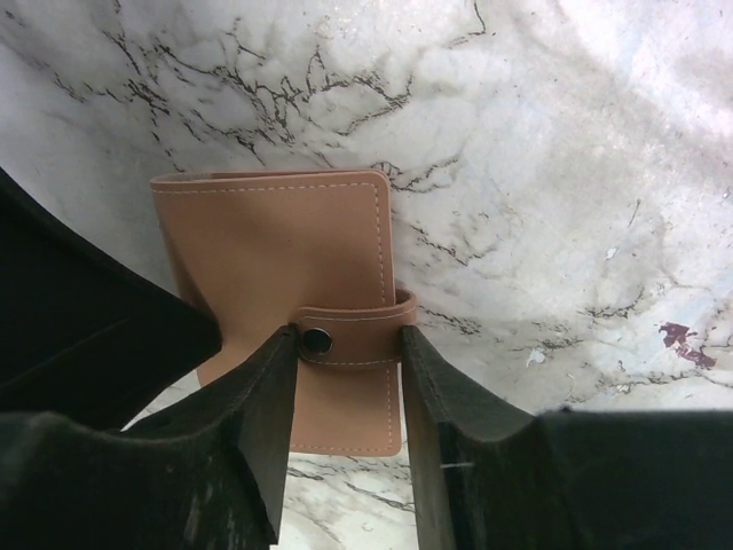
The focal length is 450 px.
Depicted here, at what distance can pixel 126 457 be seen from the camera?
0.04 metres

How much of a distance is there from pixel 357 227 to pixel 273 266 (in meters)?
0.03

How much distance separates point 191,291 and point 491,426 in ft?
0.38

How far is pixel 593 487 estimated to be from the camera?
30mm

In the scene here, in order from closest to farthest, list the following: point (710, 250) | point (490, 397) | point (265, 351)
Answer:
1. point (490, 397)
2. point (265, 351)
3. point (710, 250)

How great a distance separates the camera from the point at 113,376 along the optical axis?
118 millimetres

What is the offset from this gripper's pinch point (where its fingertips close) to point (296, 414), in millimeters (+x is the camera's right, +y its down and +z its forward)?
(-21, 30, 15)

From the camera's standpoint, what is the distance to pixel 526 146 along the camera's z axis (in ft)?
0.44

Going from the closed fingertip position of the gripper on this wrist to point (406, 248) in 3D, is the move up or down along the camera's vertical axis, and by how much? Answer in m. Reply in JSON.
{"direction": "up", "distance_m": 0.030}

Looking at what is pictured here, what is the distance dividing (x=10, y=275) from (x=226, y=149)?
0.233 ft

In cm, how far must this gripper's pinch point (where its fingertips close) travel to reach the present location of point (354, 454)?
5.1

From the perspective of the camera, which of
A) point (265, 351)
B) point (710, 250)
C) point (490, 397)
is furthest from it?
point (710, 250)

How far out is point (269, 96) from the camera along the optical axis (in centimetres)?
13.8

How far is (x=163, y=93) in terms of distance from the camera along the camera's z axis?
0.462 feet

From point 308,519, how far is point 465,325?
0.13 meters

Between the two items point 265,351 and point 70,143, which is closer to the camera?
point 265,351

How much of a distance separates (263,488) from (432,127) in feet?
0.35

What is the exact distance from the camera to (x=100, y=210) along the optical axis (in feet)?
0.52

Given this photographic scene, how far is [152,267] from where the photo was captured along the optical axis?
0.17m

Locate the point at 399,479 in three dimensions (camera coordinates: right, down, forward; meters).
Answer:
(0.013, 0.088, 0.196)

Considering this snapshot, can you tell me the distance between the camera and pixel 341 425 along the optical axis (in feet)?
0.54

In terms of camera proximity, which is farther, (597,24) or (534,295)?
(534,295)

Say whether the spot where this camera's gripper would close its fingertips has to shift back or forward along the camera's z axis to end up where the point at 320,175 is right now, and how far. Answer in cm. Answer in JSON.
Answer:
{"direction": "back", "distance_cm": 2.3}

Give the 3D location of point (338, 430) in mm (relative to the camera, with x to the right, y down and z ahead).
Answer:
(-12, 56, 164)

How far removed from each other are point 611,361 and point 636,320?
18 mm

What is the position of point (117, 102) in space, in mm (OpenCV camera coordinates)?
(-82, -57, 144)

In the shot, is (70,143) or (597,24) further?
(70,143)
